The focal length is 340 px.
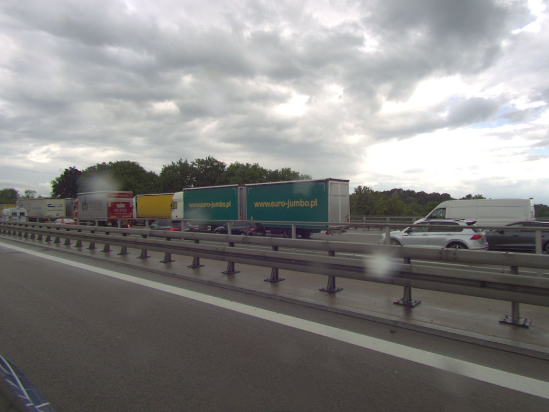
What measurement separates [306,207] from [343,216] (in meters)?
2.62

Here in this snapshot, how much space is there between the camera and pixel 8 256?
1192 centimetres

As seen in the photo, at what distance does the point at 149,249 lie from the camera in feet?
30.8

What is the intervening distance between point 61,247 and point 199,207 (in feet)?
56.0

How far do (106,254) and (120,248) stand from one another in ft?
2.94

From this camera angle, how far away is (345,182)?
911 inches

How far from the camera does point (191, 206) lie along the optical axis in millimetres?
31727

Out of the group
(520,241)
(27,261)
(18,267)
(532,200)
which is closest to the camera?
(18,267)

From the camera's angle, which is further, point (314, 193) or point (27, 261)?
point (314, 193)

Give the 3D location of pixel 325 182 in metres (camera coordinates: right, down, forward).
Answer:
(3.25, -1.48, 21.69)

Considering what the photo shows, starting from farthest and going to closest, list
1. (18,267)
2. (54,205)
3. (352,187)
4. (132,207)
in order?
(54,205), (132,207), (352,187), (18,267)

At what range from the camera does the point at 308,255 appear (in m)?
9.48

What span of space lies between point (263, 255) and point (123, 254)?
14.4 feet

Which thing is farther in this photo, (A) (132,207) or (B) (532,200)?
(A) (132,207)

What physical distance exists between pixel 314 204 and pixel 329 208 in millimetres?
1170

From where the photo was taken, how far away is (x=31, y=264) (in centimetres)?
970

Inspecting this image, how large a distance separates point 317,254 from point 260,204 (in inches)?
655

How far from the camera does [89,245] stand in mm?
14132

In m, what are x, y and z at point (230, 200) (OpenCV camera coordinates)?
(-3.61, -0.43, 28.11)

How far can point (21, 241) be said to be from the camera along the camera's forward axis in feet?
57.3

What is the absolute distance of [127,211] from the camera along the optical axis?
35.6 m

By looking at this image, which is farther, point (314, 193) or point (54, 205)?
point (54, 205)

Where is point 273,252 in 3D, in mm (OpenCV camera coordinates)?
(-5, 1357, 10308)
